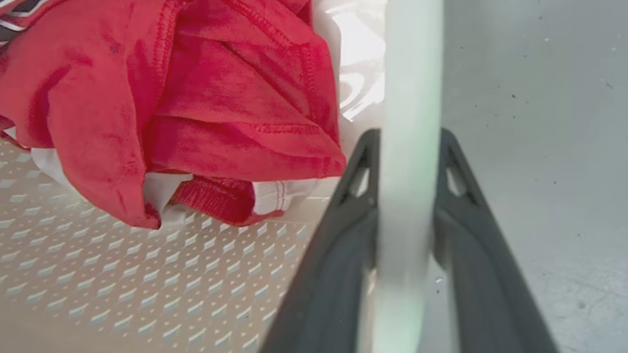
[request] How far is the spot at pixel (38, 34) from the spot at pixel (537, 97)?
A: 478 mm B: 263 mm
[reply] B
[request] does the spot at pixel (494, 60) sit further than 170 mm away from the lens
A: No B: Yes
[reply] B
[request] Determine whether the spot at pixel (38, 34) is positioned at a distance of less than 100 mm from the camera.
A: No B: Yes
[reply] A
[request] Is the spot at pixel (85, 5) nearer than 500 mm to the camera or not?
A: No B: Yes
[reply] B
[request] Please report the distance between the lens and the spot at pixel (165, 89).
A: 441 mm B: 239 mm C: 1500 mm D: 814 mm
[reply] B
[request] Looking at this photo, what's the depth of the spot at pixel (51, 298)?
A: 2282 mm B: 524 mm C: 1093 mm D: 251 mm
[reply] D
